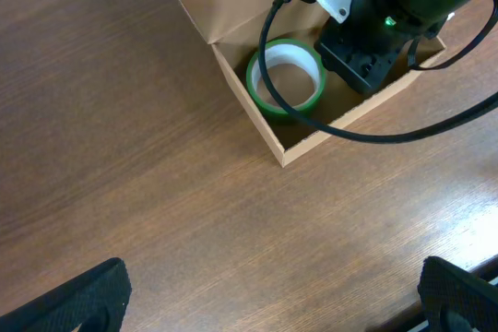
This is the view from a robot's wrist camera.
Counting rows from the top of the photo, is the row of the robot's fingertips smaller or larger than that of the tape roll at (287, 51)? larger
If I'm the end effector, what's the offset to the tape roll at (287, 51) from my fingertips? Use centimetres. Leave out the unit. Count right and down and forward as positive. (1.1, -3.7, 32.7)
